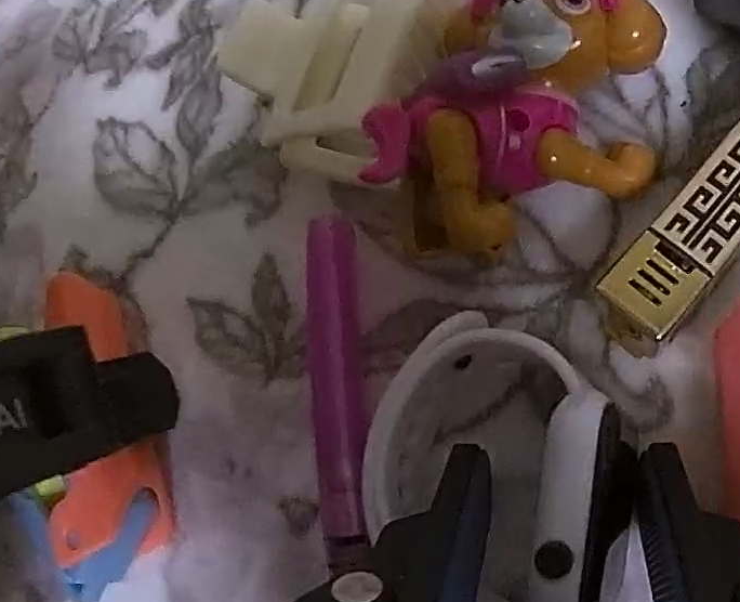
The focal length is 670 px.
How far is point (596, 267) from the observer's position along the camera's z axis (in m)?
0.129

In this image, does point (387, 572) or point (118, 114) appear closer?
point (387, 572)

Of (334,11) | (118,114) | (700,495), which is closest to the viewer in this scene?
(700,495)

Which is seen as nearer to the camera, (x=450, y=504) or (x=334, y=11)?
(x=450, y=504)

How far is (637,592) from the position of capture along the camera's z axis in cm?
10.7

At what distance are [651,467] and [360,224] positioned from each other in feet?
0.279

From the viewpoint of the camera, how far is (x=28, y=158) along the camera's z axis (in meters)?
0.218

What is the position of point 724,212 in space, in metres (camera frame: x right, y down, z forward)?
(0.061, -0.016, 0.104)

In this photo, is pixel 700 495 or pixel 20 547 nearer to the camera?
pixel 700 495

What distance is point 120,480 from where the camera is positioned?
5.40 inches

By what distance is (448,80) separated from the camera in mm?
117

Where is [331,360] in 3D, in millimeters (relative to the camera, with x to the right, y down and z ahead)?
(-8, 11, 129)

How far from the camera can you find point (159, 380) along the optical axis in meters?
0.148

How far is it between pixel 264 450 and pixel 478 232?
69 millimetres

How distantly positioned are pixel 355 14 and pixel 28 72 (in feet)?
0.558

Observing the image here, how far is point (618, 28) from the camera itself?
0.120 m

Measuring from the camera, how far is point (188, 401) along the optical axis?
15.7 centimetres

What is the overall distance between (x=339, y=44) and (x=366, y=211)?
0.039 m

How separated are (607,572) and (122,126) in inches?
7.32

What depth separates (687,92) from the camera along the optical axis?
5.22 inches

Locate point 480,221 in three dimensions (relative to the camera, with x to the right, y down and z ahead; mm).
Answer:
(19, -14, 114)

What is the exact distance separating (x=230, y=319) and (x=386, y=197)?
0.047 metres

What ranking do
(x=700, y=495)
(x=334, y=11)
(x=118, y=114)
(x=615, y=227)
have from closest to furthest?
(x=700, y=495), (x=615, y=227), (x=334, y=11), (x=118, y=114)
